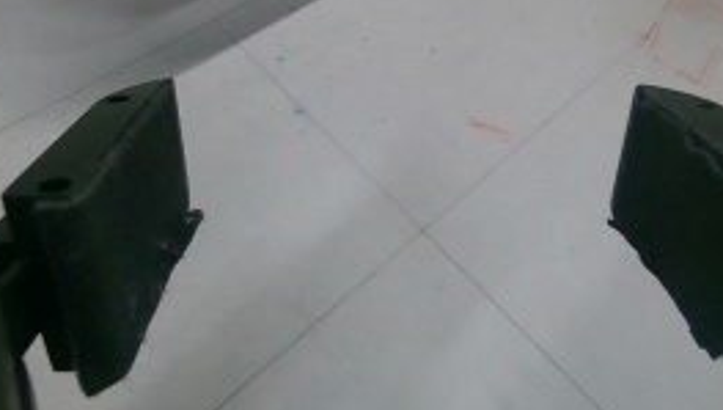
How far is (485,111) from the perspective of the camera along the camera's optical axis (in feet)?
0.607

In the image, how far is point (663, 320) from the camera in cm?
16.1

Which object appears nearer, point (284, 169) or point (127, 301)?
point (127, 301)

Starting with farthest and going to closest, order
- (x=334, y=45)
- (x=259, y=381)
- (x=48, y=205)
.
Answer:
(x=334, y=45) → (x=259, y=381) → (x=48, y=205)

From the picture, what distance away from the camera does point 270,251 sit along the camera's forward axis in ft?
0.505

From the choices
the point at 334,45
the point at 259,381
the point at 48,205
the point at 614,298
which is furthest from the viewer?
the point at 334,45

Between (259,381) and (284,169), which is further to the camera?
(284,169)

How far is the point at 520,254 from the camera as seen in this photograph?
0.164 m

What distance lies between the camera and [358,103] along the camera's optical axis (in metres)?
0.179

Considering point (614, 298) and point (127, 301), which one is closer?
point (127, 301)

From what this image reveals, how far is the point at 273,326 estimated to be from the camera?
0.145 meters

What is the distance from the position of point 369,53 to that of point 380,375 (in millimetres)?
99

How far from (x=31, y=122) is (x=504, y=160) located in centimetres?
13.3

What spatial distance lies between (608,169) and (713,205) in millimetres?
104

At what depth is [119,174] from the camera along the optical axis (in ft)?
0.262

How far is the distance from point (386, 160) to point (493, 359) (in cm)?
6.1

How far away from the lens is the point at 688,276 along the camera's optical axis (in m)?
0.089

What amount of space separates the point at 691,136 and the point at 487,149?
0.094m

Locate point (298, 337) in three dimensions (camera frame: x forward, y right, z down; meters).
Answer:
(0.145, -0.015, 0.032)

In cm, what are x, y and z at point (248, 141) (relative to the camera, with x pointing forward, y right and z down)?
(16.8, -3.2, -1.8)

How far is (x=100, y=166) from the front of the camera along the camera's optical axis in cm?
7.6

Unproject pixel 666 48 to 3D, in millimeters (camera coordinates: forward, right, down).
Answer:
(210, 110, -56)

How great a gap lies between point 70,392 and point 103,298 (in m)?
0.071
